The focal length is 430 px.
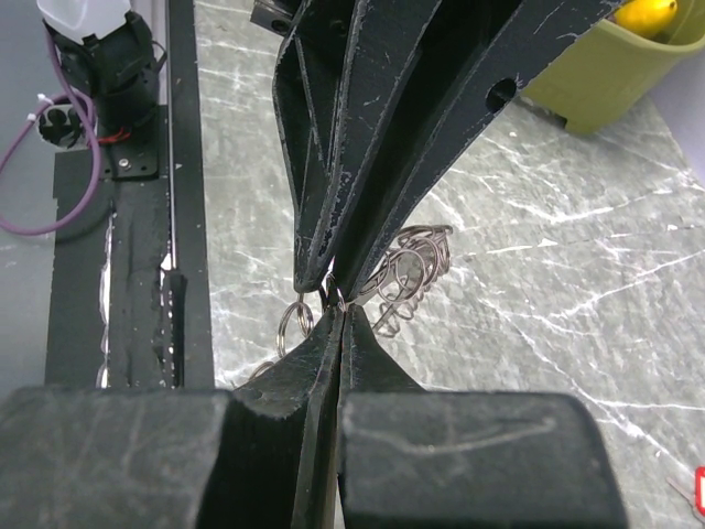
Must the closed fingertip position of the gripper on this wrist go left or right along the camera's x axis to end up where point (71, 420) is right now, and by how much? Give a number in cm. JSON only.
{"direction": "left", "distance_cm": 1.7}

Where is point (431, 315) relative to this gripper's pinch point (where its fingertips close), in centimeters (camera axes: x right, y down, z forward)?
(8.5, 4.2, 34.2)

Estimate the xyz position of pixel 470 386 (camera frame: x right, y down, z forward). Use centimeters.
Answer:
(11.8, 13.3, 46.2)

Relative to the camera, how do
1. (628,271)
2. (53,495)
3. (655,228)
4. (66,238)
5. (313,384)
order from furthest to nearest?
(655,228)
(628,271)
(66,238)
(313,384)
(53,495)

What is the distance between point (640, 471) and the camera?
0.448 meters

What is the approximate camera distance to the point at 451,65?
12.0 cm

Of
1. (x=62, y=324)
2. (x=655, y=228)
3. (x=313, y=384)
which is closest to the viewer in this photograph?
(x=313, y=384)

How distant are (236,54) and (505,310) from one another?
1.687 ft

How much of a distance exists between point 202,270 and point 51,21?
10.55 inches

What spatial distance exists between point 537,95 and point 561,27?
583mm

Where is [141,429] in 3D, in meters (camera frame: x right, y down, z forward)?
(-0.016, 0.012, 0.032)

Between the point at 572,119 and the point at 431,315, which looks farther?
the point at 572,119

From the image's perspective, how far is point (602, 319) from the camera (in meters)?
0.518

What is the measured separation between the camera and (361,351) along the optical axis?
0.102 m

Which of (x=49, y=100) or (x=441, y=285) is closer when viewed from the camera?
(x=441, y=285)

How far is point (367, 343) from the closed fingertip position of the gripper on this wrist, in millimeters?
42

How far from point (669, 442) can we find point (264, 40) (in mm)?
735

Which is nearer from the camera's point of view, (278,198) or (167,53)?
(278,198)

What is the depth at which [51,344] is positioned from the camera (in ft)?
1.383

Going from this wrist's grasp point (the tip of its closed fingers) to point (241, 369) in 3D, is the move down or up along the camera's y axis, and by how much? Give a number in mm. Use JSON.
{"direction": "down", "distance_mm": 90}

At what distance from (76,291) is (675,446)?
65.9 cm

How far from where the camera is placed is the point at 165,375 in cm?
42.6

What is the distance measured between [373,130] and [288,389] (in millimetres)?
72

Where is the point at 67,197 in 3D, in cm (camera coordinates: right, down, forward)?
(-33.4, -7.4, 48.9)

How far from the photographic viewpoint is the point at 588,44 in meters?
0.517

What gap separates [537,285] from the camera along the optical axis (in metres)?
0.525

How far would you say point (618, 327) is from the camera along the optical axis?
516 millimetres
